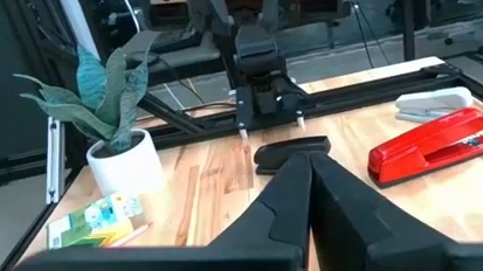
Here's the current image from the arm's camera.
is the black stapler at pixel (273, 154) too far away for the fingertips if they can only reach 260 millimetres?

yes

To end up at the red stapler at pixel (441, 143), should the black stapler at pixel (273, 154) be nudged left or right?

right

